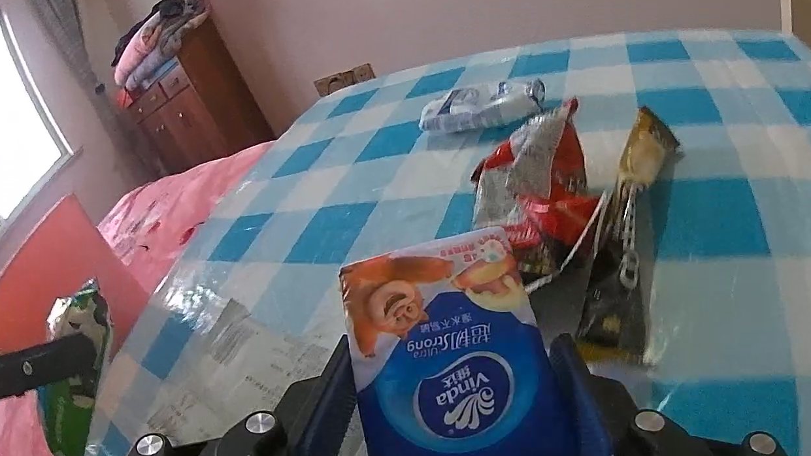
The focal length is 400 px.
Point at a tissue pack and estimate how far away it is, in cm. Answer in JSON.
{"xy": [452, 371], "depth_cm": 9.5}
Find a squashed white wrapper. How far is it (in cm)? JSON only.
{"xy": [477, 107], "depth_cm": 27.8}
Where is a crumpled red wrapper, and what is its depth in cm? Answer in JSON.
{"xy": [536, 181], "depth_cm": 18.4}
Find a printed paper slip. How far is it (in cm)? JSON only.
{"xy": [249, 351], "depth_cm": 16.8}
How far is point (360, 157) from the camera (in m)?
0.330
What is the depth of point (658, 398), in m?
0.122
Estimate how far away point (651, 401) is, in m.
0.122
